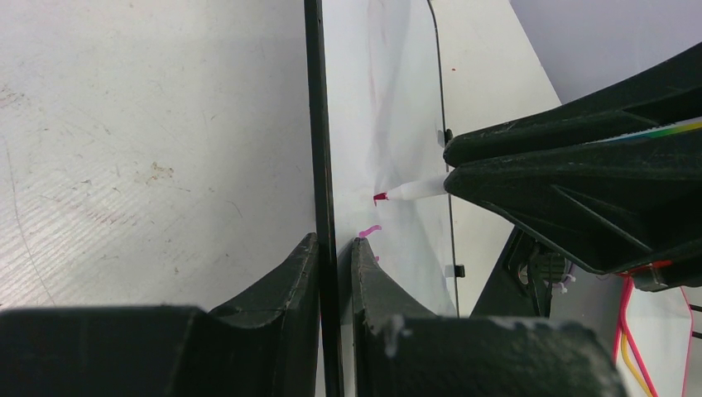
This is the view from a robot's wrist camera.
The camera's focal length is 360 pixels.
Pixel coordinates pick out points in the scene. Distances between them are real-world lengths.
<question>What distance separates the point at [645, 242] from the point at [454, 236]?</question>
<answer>307 millimeters</answer>
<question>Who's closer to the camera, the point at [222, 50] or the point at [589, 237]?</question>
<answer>The point at [589, 237]</answer>
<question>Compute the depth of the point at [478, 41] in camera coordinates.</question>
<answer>519 millimeters</answer>
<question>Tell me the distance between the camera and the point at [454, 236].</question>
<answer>441 millimeters</answer>
